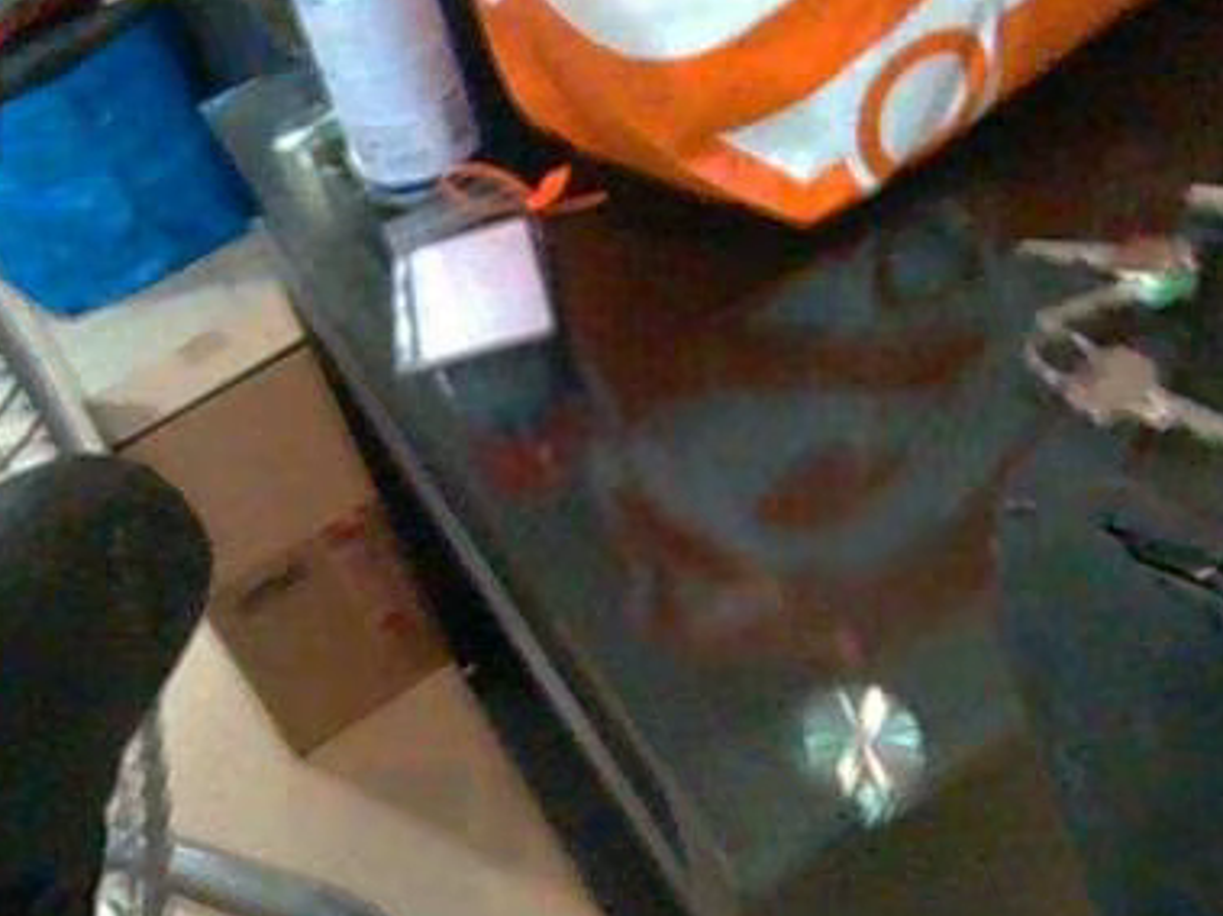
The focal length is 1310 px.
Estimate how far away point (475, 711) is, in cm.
100.4
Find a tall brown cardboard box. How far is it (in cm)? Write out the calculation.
Location: (327, 630)
Endpoints: (216, 396), (370, 711)
Span in the image = sqrt((370 - 216)^2 + (711 - 396)^2) = 351 px
Real span ≈ 27.2 cm
Depth = focal length * real span / span in the image = 1310 * 27.2 / 351 = 101.5 cm
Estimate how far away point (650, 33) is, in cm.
42.8
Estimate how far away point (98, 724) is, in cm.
8.3
